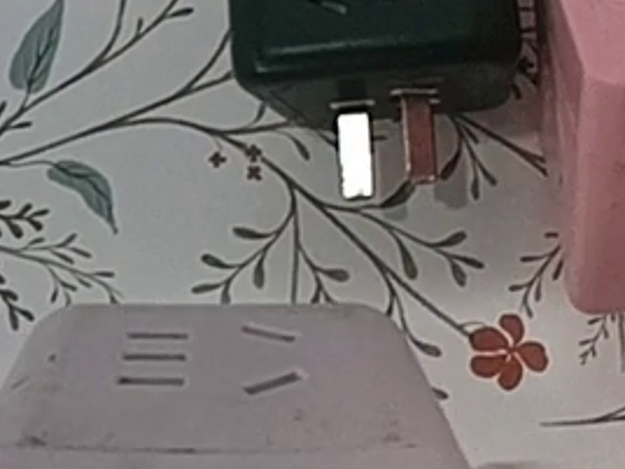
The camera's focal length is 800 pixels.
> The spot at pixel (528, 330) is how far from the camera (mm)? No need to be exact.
approx. 192 millimeters
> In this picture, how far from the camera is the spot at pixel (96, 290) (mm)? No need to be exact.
approx. 214 millimeters
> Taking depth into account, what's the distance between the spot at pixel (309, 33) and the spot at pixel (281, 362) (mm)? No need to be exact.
approx. 73 millimeters
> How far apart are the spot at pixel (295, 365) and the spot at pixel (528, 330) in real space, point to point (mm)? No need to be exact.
approx. 111 millimeters
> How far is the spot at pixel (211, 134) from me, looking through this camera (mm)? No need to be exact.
approx. 209 millimeters
